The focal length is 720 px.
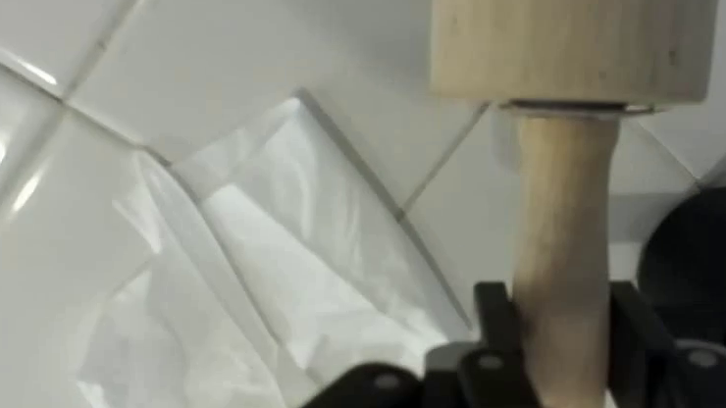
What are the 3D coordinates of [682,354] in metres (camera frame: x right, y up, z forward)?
(0.058, -0.027, 0.125)

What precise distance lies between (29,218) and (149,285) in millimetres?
42

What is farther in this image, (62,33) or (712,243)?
(712,243)

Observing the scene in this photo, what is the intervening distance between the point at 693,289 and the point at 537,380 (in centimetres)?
14.3

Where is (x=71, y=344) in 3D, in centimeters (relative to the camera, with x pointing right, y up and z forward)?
(-10.0, -4.9, 25.7)

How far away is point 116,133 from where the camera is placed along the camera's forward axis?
0.768ft

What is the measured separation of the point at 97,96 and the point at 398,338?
13.4cm

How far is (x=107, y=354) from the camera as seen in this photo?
25.7 centimetres

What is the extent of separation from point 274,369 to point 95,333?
0.206 ft

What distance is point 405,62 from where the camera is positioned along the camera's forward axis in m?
0.247

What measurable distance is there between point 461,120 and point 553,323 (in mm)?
122

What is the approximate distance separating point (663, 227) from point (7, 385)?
25.6cm

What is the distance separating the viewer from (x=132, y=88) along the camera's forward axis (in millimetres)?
230

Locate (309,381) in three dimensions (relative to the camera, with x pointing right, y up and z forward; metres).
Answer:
(-0.020, -0.068, 0.275)

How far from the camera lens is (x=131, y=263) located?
0.823 feet

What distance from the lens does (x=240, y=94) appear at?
238 millimetres

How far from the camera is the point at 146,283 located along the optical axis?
25.0 centimetres

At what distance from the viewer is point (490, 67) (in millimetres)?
138

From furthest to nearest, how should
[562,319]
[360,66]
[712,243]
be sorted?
[712,243] > [360,66] > [562,319]

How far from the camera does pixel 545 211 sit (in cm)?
15.0

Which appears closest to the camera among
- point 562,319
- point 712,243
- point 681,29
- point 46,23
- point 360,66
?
point 681,29

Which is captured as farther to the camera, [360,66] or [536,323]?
[360,66]
